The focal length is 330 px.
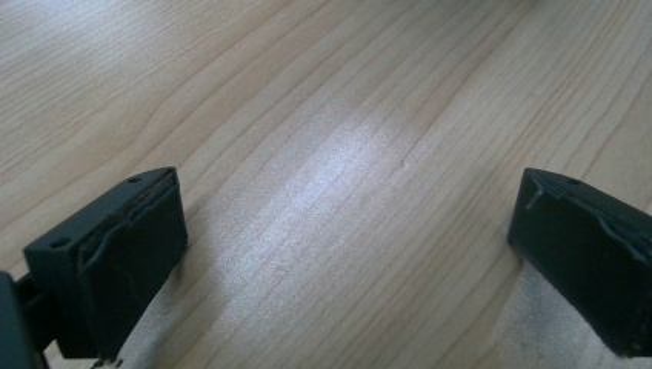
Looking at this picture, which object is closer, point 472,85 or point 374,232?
point 374,232

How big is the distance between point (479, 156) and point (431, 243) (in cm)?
3.5

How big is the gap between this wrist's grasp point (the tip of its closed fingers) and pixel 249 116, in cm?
4.4

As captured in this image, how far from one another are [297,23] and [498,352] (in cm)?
12.9

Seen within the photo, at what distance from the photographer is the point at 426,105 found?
117 millimetres

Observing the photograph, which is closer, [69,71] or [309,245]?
[309,245]

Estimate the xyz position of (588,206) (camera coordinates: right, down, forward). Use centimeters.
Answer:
(5.1, 0.4, 6.5)

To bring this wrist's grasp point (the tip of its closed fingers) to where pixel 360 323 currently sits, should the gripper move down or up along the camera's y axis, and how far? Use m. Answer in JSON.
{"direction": "down", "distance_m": 0.035}

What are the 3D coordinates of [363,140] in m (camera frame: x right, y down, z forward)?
(0.012, -0.015, 0.111)

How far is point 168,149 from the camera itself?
108 millimetres

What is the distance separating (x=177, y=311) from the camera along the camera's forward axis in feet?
0.295

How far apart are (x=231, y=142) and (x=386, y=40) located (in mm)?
71

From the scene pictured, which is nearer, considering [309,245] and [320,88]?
[309,245]

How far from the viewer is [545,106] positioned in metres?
0.118

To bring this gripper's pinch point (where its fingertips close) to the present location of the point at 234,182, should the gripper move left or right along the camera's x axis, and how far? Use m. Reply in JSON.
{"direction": "left", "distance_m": 0.039}

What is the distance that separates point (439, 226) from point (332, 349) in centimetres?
4.6

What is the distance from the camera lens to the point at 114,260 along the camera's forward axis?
61 millimetres

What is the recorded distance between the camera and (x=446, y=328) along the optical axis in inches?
3.54

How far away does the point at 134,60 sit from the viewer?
12.2cm

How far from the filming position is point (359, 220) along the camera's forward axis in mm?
101

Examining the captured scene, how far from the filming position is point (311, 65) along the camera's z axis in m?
0.123

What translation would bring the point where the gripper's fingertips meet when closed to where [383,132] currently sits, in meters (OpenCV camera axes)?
(0.010, -0.019, 0.001)

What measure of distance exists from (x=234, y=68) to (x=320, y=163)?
50 millimetres

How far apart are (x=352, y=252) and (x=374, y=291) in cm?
1.2

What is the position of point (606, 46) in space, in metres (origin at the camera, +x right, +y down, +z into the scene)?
(0.110, -0.054, 0.129)
